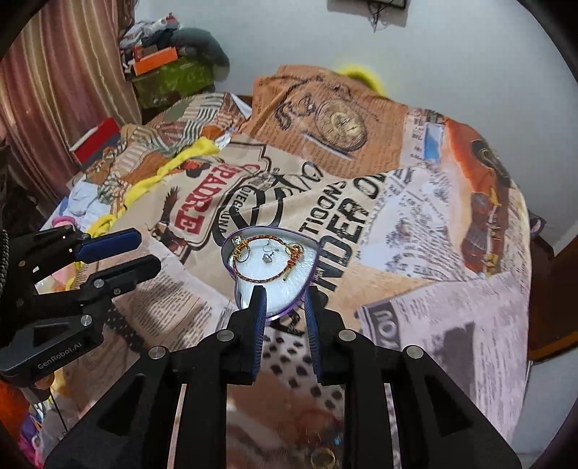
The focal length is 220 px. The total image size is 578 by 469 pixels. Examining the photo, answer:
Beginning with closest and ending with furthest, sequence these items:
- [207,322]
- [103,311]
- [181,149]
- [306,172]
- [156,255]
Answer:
[103,311]
[207,322]
[156,255]
[306,172]
[181,149]

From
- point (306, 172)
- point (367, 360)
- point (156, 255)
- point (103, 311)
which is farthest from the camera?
point (306, 172)

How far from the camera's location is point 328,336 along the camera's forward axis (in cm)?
8.0

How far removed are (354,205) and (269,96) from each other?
0.344 metres

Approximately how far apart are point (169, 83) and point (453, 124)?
1.464 meters

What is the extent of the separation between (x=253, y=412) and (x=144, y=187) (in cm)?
41.3

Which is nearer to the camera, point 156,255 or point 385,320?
point 385,320

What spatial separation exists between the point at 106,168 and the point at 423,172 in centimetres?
92.9

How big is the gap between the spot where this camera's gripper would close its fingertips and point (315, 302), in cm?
3.0

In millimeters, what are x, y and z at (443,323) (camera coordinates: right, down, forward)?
(159, 83, 165)

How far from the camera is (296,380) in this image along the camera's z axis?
0.145m

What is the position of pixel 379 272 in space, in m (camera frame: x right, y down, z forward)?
(0.107, 0.037, 0.227)

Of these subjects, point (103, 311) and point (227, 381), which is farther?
point (103, 311)

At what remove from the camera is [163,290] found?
22.0cm

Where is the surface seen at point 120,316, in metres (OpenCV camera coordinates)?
(-0.190, 0.092, 0.201)

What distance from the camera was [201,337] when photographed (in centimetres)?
19.5

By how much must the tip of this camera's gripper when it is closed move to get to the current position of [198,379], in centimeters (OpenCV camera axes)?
(-2.7, 0.6, -7.4)

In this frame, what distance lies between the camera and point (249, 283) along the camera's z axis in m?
0.212

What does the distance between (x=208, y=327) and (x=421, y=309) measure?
20.8 cm

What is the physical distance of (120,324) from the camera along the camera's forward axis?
196 mm

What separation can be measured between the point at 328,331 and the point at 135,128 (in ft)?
3.291

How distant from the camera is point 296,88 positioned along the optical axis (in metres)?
0.419

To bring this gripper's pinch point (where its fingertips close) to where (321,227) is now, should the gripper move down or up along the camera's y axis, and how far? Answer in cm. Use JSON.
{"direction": "up", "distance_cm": 5.0}

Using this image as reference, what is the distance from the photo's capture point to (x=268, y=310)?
192 millimetres

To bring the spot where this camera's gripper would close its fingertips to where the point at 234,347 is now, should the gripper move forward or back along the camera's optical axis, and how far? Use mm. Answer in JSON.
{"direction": "back", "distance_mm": 55}

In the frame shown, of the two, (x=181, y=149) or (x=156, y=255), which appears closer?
(x=156, y=255)

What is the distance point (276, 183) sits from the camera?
34.0cm
